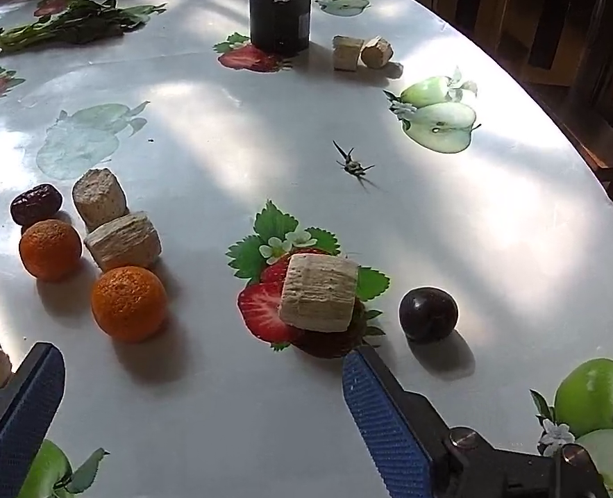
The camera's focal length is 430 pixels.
Question: Distance from camera: which is greater, the dark plum at (x=427, y=313) or the spot at pixel (x=259, y=146)?
Answer: spot at pixel (x=259, y=146)

Question: How much is the distance from the pale block at (x=317, y=293) to the dark plum at (x=427, y=313)? Give it in millimeters. Just the number.
Answer: 51

Question: How far is the orange at (x=130, y=303) away from the black pot at (x=280, y=17)? Give it in millimeters. Just the number.
Answer: 294

